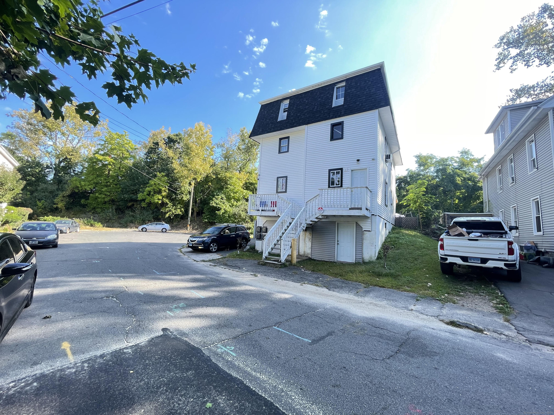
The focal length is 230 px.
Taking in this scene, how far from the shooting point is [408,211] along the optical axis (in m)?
31.3

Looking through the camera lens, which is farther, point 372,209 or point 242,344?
point 372,209

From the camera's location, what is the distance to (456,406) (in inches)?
89.6

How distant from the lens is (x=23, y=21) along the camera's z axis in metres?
2.04

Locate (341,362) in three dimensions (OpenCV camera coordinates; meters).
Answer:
(0.82, 1.99, 3.00)

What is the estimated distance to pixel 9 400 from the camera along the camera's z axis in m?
2.11

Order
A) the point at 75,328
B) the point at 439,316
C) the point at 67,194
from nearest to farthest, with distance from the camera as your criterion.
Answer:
the point at 75,328 → the point at 439,316 → the point at 67,194

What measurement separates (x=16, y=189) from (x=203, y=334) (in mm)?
25971

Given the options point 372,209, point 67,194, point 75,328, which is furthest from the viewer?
point 67,194

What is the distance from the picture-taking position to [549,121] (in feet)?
32.7

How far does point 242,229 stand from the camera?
17.0 m

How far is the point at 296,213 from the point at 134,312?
985cm

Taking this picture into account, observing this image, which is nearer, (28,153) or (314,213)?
(314,213)

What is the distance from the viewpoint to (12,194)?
755 inches

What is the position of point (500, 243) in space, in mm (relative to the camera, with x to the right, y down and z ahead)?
(6692, 1093, 7016)

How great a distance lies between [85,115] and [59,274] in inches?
277

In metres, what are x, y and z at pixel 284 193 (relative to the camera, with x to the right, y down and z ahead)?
(0.47, -0.89, 14.52)

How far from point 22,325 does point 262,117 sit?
15.2m

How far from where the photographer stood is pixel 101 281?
21.5ft

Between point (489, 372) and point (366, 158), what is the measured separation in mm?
10461

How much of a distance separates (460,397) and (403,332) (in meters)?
1.72

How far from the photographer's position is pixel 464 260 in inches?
296

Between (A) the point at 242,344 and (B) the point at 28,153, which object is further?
(B) the point at 28,153
